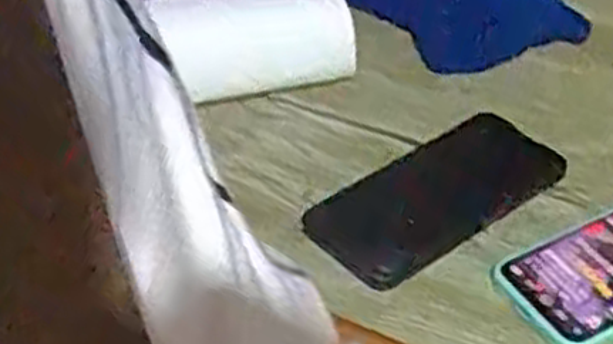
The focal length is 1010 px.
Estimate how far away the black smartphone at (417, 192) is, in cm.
61.6
